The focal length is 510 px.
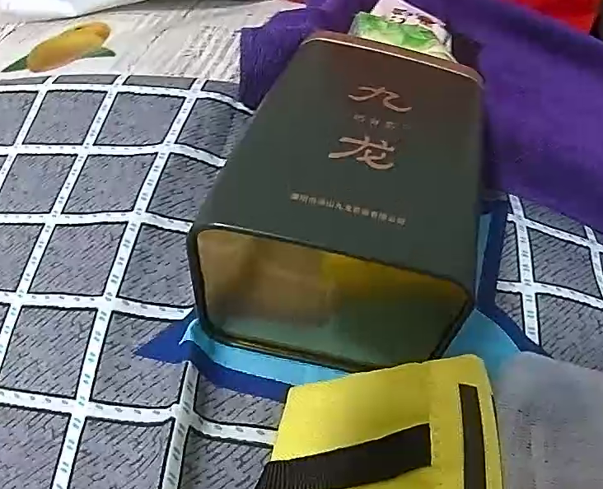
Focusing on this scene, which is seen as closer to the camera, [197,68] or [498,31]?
[197,68]

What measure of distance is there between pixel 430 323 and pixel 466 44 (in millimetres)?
273

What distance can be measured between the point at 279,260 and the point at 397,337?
1.81 inches

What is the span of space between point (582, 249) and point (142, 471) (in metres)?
0.216

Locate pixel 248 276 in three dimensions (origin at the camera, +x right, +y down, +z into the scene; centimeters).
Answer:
(-1.5, 0.9, 14.5)

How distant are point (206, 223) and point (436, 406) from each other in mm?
75

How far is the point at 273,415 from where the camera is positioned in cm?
16.0

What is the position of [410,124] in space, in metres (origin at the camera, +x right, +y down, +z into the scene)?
(0.034, -0.041, 0.164)

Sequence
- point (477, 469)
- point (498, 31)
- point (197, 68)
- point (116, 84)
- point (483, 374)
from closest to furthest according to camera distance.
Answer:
1. point (477, 469)
2. point (483, 374)
3. point (116, 84)
4. point (197, 68)
5. point (498, 31)

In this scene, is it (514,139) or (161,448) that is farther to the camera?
(514,139)

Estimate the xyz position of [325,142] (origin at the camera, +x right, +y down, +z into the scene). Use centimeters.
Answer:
(0.6, -3.1, 15.3)

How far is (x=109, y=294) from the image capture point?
0.598 ft

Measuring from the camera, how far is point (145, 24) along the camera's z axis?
0.337 m

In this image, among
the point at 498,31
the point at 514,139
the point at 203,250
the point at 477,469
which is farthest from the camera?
the point at 498,31

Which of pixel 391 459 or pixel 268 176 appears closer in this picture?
pixel 391 459

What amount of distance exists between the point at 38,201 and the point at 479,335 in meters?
0.202

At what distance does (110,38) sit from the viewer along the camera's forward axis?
1.062 feet

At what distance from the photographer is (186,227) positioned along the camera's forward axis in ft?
0.675

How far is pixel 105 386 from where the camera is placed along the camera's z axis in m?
0.160

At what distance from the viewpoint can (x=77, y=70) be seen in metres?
0.294

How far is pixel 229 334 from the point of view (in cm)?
17.5

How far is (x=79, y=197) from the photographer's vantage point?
8.40 inches

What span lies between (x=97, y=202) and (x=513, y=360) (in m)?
0.185
